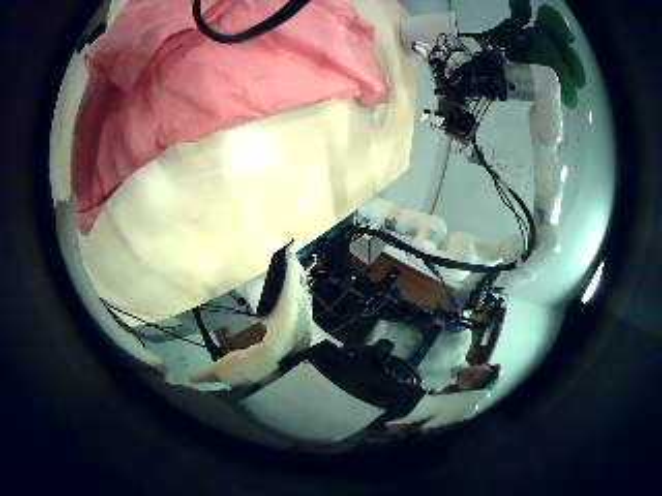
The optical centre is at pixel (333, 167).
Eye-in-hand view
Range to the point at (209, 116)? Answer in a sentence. Its depth is about 0.139 metres.
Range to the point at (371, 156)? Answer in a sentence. Its depth is about 0.474 metres.
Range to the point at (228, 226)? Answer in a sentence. Its depth is about 0.217 metres.
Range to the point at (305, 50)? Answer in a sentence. Its depth is about 0.191 metres.
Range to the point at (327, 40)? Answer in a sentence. Its depth is about 0.210 metres.
